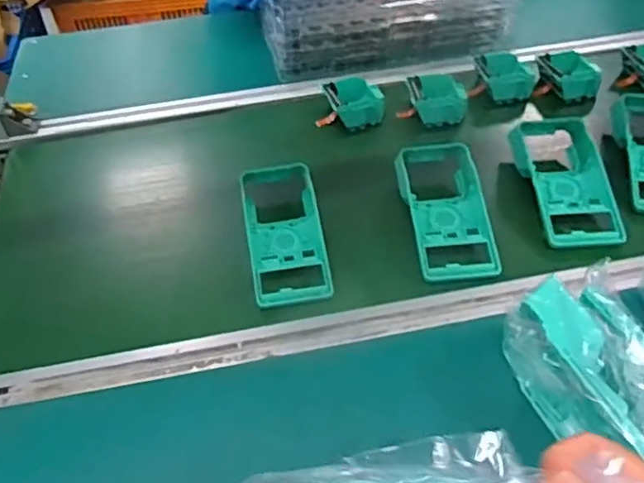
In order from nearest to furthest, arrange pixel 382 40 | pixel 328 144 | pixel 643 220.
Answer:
pixel 643 220 < pixel 328 144 < pixel 382 40

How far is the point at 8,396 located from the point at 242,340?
0.221 meters

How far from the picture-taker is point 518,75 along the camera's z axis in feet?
2.763

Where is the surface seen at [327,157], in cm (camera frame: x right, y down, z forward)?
(0.8, -11.4, 80.2)

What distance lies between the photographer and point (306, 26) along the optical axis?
2.902ft

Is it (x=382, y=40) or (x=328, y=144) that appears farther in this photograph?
(x=382, y=40)

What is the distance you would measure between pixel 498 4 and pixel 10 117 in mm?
755

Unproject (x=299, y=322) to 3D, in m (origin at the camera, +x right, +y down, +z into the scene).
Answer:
(-0.022, 0.081, 0.584)

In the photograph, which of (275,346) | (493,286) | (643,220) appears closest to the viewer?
(275,346)

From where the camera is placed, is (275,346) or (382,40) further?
(382,40)

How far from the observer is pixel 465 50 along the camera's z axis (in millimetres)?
945

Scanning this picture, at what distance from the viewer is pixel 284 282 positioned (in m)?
0.647

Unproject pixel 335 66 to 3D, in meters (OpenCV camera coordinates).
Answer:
(0.020, -0.270, 0.908)

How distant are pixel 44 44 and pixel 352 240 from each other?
749 millimetres

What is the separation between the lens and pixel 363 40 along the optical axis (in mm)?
901

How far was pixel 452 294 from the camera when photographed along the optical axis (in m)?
0.614

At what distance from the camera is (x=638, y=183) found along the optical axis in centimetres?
70.3

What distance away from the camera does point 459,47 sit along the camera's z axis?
3.088 ft

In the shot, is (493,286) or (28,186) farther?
(28,186)

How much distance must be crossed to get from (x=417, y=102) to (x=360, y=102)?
0.254ft

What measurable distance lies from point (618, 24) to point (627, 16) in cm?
2.4

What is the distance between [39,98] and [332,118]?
62.4 centimetres

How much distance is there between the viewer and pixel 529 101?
87.0 centimetres
